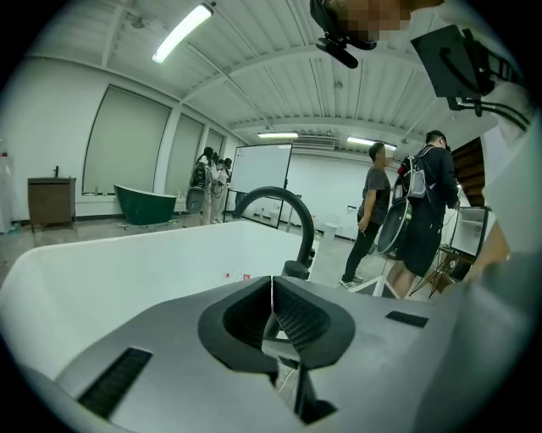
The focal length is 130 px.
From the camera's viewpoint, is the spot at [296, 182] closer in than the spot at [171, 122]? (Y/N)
N

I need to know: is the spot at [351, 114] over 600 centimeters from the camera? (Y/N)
N

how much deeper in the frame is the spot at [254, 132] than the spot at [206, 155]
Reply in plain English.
The spot at [254, 132] sits deeper in the scene than the spot at [206, 155], by 132 centimeters.

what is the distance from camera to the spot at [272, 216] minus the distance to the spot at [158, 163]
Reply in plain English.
Measured from the camera, the spot at [272, 216] sits behind the spot at [158, 163] by 163 centimeters.

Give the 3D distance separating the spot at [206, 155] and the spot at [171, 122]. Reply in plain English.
The actual distance between the spot at [206, 155] and the spot at [171, 122] is close to 152 centimeters.

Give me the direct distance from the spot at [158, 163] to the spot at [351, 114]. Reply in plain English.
The segment joining the spot at [158, 163] and the spot at [351, 114] has a length of 515 centimeters.

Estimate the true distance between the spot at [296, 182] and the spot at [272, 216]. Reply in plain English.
The estimated distance from the spot at [272, 216] to the spot at [296, 182] is 170 centimeters.

